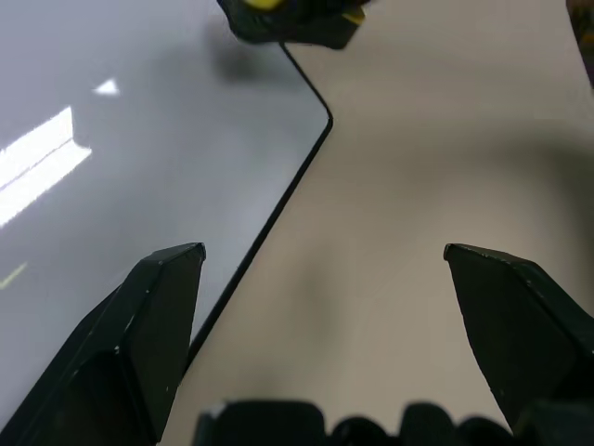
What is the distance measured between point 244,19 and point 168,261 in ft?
0.386

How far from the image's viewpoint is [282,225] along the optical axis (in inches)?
7.98

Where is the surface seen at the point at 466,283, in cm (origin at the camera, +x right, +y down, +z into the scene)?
(4.3, 1.5, 9.3)

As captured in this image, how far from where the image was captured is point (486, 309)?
0.083 m

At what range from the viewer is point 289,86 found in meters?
0.227

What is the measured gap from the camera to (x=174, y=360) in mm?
78

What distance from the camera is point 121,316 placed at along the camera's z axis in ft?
0.204

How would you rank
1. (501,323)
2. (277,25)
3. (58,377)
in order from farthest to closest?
1. (277,25)
2. (501,323)
3. (58,377)

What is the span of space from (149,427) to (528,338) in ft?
0.238

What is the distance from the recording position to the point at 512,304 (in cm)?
7.3

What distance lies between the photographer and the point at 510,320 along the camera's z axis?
0.074 meters

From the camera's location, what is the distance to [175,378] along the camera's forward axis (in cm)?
7.8

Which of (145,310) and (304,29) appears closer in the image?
(145,310)

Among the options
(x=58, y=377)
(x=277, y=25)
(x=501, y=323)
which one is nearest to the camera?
(x=58, y=377)

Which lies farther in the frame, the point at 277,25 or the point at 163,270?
the point at 277,25

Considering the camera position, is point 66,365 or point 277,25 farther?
point 277,25

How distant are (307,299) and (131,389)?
4.77 inches

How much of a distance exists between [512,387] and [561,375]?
1.4cm

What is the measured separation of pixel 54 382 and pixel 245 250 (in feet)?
0.418

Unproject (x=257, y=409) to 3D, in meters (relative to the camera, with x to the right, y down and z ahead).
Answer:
(-0.006, 0.028, 0.055)

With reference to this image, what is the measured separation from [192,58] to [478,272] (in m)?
0.161

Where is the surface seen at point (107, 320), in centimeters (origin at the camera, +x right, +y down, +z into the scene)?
(-3.2, 1.6, 6.2)

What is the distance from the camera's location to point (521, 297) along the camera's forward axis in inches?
2.80
